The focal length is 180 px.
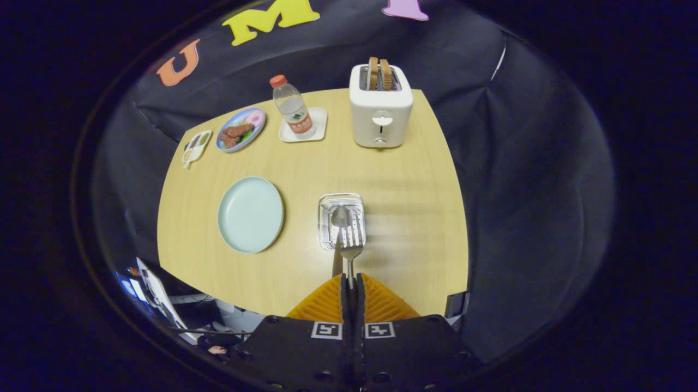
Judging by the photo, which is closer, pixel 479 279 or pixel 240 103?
pixel 479 279

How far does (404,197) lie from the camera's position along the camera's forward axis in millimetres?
384

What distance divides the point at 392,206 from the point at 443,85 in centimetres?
62.9

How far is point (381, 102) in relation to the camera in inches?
10.43

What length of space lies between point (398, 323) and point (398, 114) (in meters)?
0.341

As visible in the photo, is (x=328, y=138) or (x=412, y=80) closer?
(x=328, y=138)

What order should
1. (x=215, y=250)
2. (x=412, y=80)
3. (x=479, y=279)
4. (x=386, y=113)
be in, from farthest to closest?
(x=412, y=80)
(x=479, y=279)
(x=215, y=250)
(x=386, y=113)

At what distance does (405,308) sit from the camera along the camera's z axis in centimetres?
8.1

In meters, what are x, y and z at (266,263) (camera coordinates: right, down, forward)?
(-0.206, 0.172, 0.349)

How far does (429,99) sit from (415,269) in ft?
2.440

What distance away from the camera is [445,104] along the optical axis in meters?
0.589

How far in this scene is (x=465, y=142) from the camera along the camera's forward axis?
0.701 m

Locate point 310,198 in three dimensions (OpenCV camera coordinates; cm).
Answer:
(-10.1, -0.4, 39.5)

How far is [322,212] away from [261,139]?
373 mm

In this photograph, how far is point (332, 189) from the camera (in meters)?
0.400

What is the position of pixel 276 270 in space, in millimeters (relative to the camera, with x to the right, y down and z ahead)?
(-178, 187, 342)

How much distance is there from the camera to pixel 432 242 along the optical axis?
0.348 m

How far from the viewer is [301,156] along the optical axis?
1.417ft

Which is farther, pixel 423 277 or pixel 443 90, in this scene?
pixel 443 90

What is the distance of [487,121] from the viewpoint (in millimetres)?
514

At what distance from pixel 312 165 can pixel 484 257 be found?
0.681m

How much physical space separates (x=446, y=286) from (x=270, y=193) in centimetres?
48.5

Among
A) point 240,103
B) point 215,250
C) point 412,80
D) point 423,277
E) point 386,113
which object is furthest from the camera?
point 240,103
